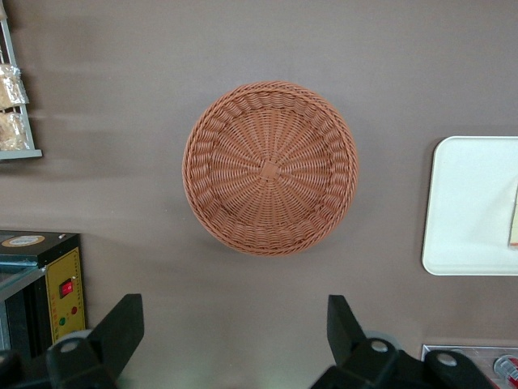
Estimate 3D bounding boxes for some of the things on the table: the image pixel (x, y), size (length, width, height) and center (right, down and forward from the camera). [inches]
round wicker basket: [270, 168]; [11.1, 11.1, 2.3]; [0.7, -1.6, 21.7] in

